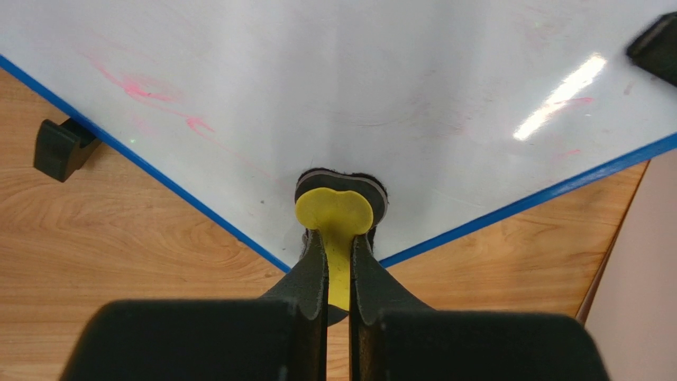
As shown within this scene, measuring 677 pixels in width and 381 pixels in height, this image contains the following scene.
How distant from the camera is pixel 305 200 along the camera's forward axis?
0.13 meters

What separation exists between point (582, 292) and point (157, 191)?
340 millimetres

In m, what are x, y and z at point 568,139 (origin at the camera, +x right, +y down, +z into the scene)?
(0.078, -0.019, 0.117)

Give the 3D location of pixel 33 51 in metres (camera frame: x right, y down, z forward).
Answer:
(-0.121, -0.056, 0.133)

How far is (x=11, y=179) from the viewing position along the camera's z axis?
0.532 ft

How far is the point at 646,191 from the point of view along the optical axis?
0.967ft

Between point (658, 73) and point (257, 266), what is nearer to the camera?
point (658, 73)

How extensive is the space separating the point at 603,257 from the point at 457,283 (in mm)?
150

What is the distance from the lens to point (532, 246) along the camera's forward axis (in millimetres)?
270

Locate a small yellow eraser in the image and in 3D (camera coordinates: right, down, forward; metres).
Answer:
[335, 214], at (-0.003, 0.008, 0.131)

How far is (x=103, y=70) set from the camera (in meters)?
0.13

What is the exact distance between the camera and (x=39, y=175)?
6.50 inches

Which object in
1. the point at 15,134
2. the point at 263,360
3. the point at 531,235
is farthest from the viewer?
the point at 531,235

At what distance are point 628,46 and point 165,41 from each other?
147 millimetres

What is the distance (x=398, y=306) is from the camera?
76 mm

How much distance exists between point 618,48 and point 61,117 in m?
0.22

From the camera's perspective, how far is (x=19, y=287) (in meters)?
0.17

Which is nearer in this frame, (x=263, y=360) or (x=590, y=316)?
(x=263, y=360)
